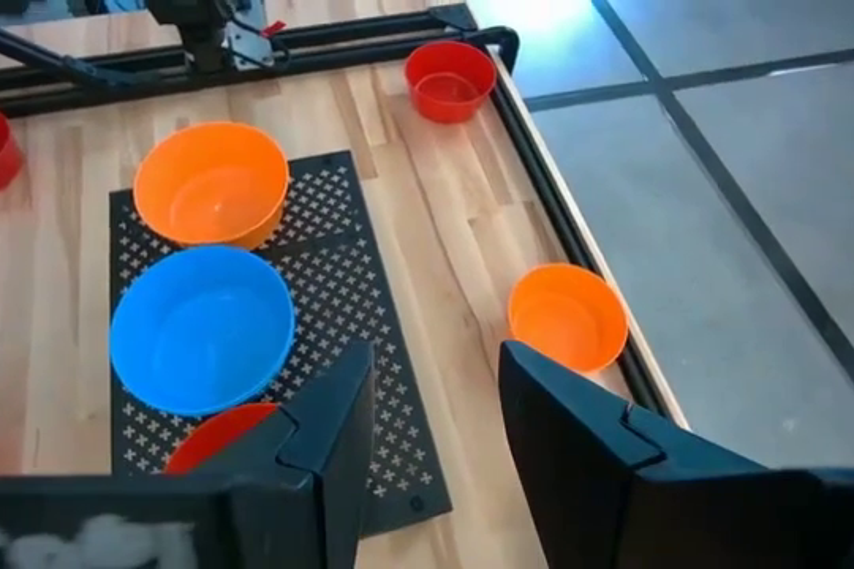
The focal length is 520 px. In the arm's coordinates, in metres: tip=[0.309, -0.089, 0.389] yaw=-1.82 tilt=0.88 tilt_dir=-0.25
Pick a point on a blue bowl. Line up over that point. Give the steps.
Blue bowl: pixel (203, 324)
Spot straight below the gripper: (416, 513)
Error right in the image ≈ -0.156 m
Error up in the image ≈ 0.124 m
Image right, in the arm's axes = (cos(yaw), sin(yaw)) = (cos(-1.82), sin(-1.82)) = (-0.247, -0.969)
Image up, in the arm's axes = (-sin(yaw), cos(yaw)) = (0.969, -0.247)
Move = error right × image right + error up × image up = -0.156 × (-0.247, -0.969) + 0.124 × (0.969, -0.247) = (0.159, 0.121) m
New position = tip + move = (0.309, -0.089) + (0.159, 0.121) = (0.468, 0.032) m
Distance to move = √(0.159² + 0.121²) = 0.200 m
Lined up to begin with (within 0.02 m)? 0.200 ≥ 0.02, so no
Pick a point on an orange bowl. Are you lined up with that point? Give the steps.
Orange bowl: pixel (214, 173)
Spot straight below the gripper: (416, 513)
Error right in the image ≈ -0.172 m
Error up in the image ≈ 0.266 m
Image right, in the arm's axes = (cos(yaw), sin(yaw)) = (cos(-1.82), sin(-1.82)) = (-0.247, -0.969)
Image up, in the arm's axes = (-sin(yaw), cos(yaw)) = (0.969, -0.247)
Move = error right × image right + error up × image up = -0.172 × (-0.247, -0.969) + 0.266 × (0.969, -0.247) = (0.300, 0.101) m
New position = tip + move = (0.309, -0.089) + (0.300, 0.101) = (0.609, 0.012) m
Distance to move = √(0.300² + 0.101²) = 0.317 m
Lined up (within 0.02 m)? 0.317 ≥ 0.02, so no
